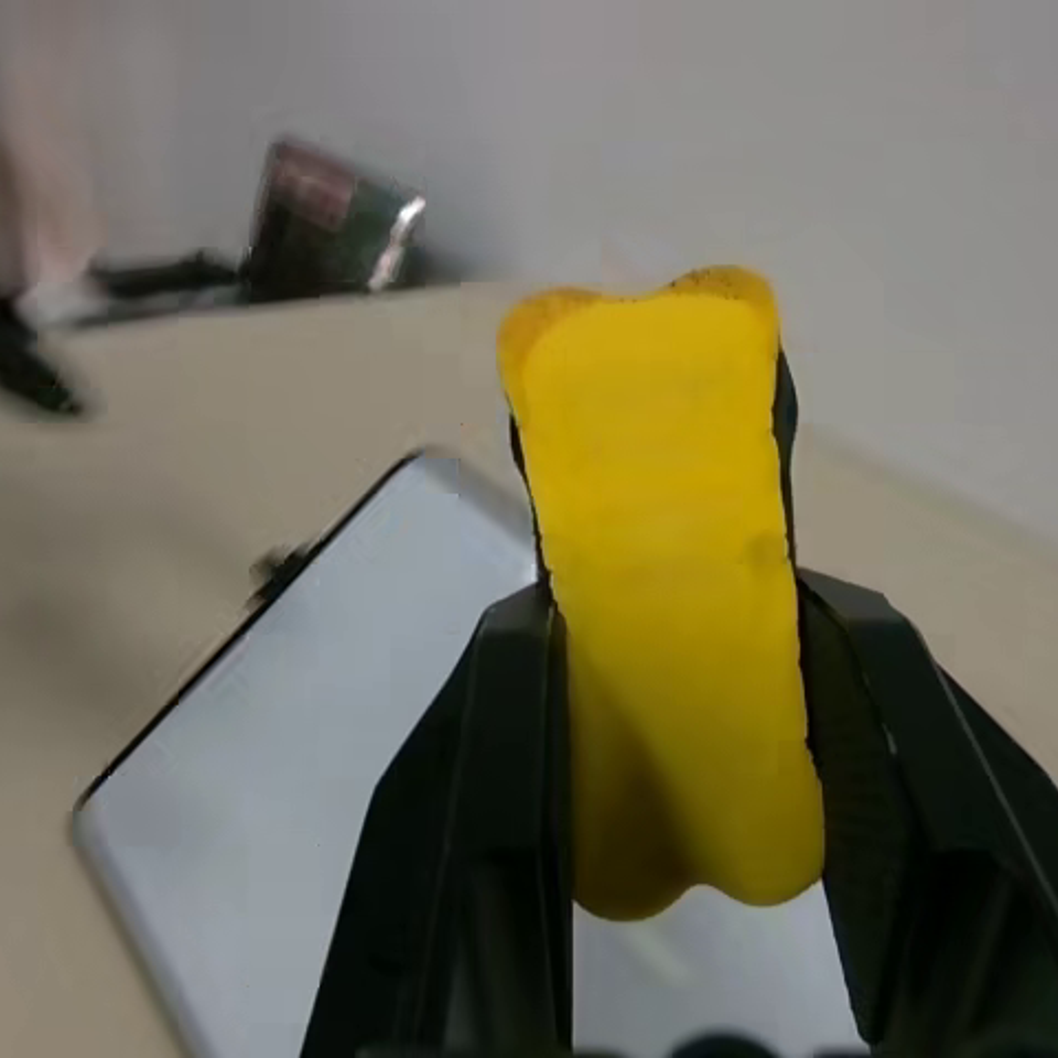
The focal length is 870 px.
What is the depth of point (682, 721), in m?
0.08
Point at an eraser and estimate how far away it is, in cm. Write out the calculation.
Position in the image: (668, 642)
Edge pixels: (634, 297), (692, 884)
Apparent size = √((692 - 634)² + (884 - 297)²) = 590 px
Actual size ≈ 5.8 cm
Depth = focal length · actual size / apparent size = 870 · 5.8 / 590 = 8.6 cm
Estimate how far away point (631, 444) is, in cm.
8.6
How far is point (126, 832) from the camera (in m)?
0.32
